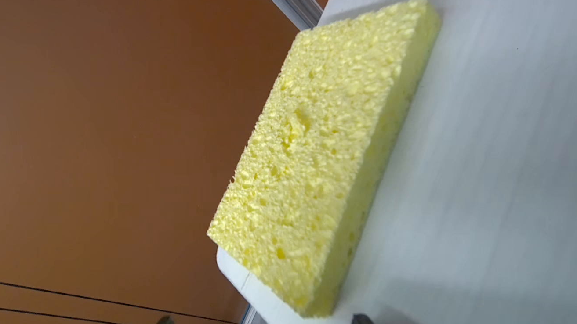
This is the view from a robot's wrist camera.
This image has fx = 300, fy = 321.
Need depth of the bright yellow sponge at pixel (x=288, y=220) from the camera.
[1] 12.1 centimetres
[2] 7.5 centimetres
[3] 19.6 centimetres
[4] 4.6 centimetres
1
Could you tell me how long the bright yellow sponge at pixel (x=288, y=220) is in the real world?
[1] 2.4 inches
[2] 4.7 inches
2
